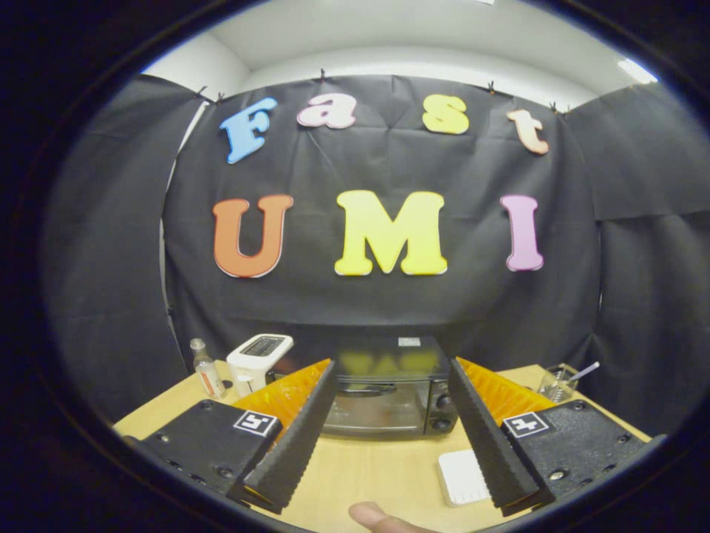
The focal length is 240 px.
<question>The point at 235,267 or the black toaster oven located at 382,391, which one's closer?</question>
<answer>The black toaster oven located at 382,391 sits closer.</answer>
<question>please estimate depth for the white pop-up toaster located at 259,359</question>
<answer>46.8 cm or so.</answer>
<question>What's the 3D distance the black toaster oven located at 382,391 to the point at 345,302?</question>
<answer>approx 41.4 cm</answer>
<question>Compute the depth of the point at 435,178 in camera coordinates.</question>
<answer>Around 72.1 cm.</answer>
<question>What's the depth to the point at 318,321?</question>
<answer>The camera is 71.3 cm from the point at 318,321.</answer>
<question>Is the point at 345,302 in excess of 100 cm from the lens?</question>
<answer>no</answer>
